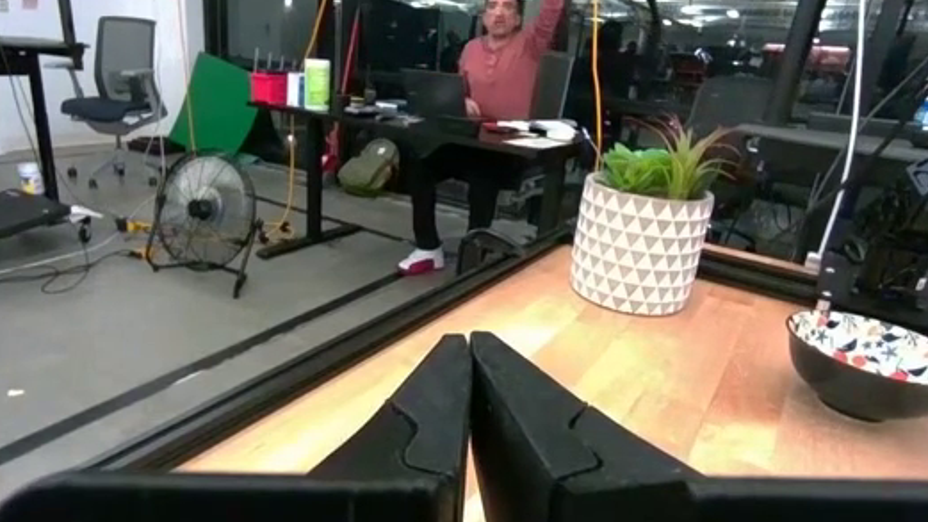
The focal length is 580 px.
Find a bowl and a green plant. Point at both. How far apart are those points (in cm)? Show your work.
Bowl: at (903, 364), depth ≈ 46.6 cm
Green plant: at (670, 171), depth ≈ 58.5 cm
Gap in the image plane ≈ 22.4 cm
Depth gap = 58.5 − 46.6 = 11.9 cm
Distance = √(gap in the image plane² + depth gap²) = √(22.4² + 11.9²) = 25.4 cm
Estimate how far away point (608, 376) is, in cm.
48.3
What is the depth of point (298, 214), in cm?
346.2
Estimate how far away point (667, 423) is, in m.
0.426
